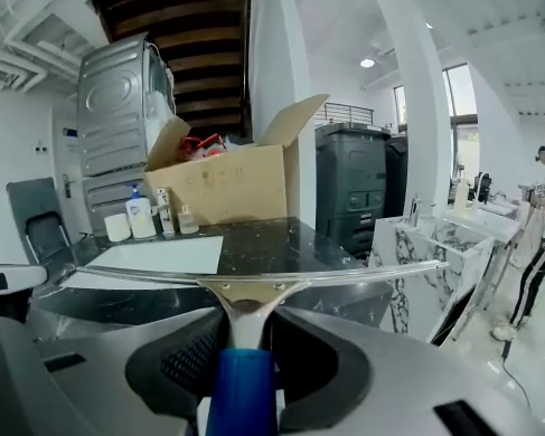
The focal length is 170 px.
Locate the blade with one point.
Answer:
(336,274)

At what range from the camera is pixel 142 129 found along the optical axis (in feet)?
2.258

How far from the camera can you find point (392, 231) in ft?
2.338

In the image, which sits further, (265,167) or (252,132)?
(252,132)

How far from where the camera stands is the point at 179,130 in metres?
0.692

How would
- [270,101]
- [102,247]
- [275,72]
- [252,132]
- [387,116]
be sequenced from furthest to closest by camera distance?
[387,116] → [252,132] → [270,101] → [275,72] → [102,247]

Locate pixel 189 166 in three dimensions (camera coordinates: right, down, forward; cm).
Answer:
(-29.6, -19.2, 55.2)

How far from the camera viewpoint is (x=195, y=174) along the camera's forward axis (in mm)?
567

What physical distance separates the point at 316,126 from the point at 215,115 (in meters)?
1.704

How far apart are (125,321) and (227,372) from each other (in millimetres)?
221

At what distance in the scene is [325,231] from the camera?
1.186 m

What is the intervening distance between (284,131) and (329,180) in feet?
1.706

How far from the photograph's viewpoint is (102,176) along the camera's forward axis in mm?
668

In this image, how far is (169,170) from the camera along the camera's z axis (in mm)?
547

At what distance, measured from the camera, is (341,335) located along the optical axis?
6.8cm

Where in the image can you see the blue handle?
(240, 406)

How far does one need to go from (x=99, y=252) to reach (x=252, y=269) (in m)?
0.562

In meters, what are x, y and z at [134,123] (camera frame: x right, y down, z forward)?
(-0.724, -0.527, 0.666)

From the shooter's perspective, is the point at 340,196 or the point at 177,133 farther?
the point at 340,196
